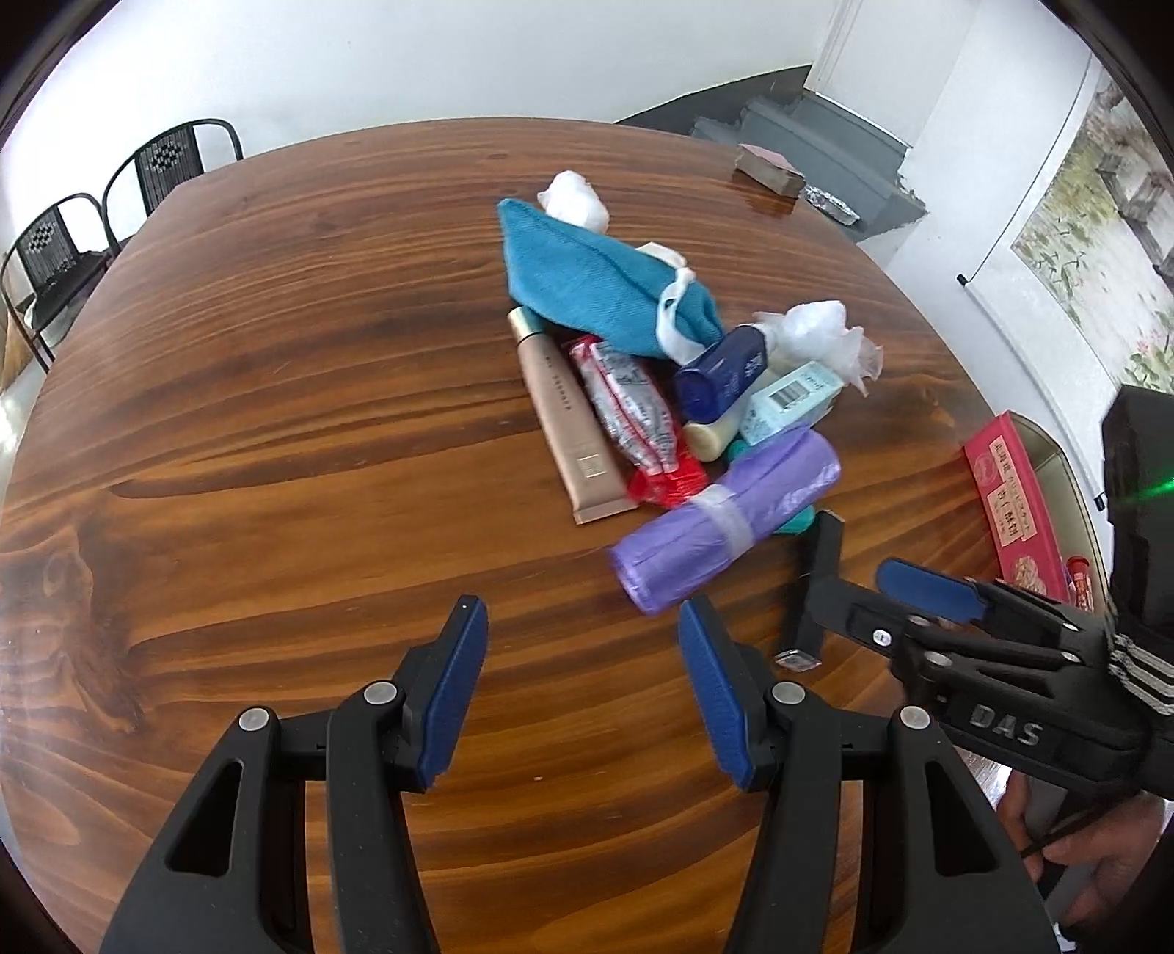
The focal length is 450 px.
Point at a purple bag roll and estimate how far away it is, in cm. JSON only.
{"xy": [674, 555], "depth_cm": 16.3}
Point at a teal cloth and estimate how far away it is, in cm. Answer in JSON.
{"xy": [572, 276], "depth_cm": 18.8}
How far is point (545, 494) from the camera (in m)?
0.20
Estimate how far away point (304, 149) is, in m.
0.40
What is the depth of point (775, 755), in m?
0.06
